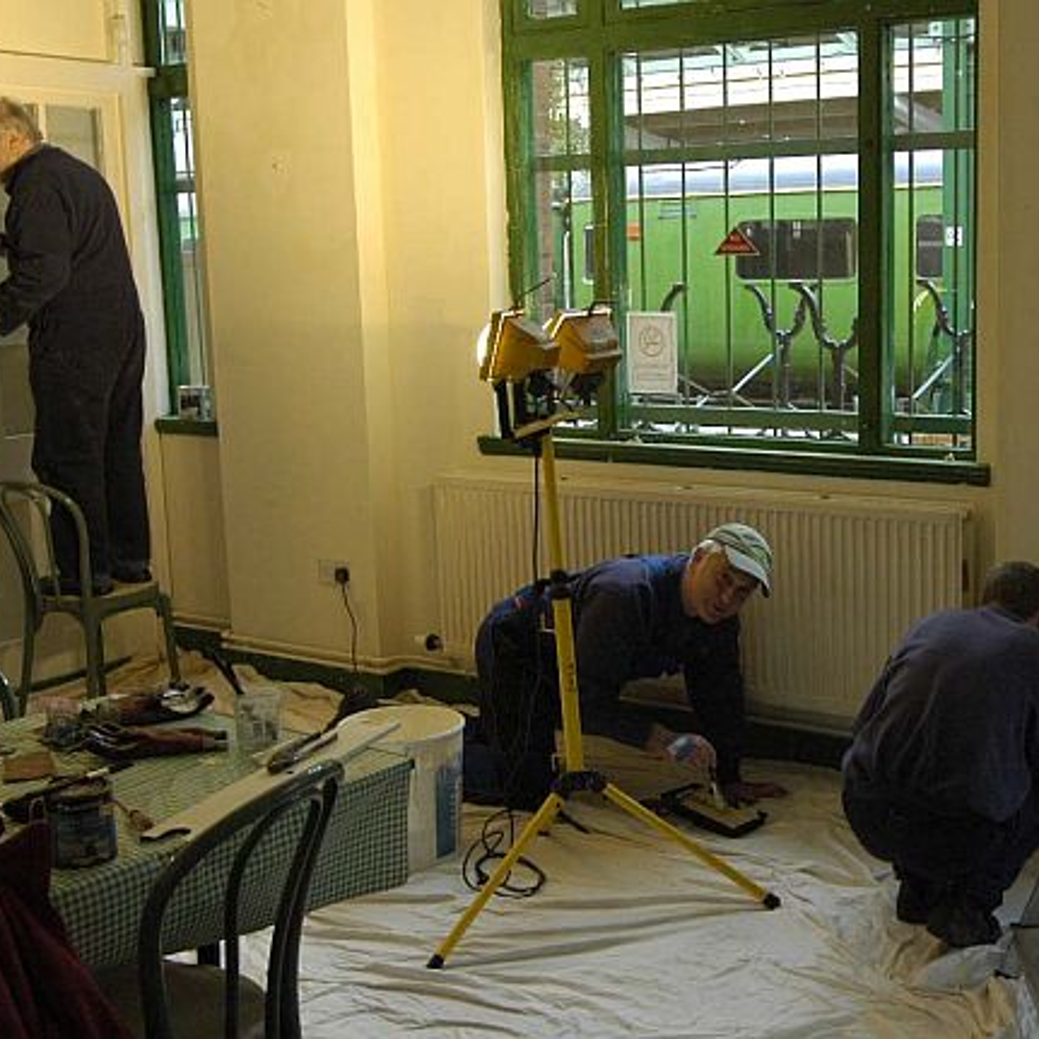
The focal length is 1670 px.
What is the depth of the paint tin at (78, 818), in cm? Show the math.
Endpoints: (82, 779), (82, 870)
Real size ~ 13.4 cm
Size in pixels = 870 - 779 = 91 px
Distance = focal length * real size / size in pixels = 1670 * 13.4 / 91 = 245.9 cm
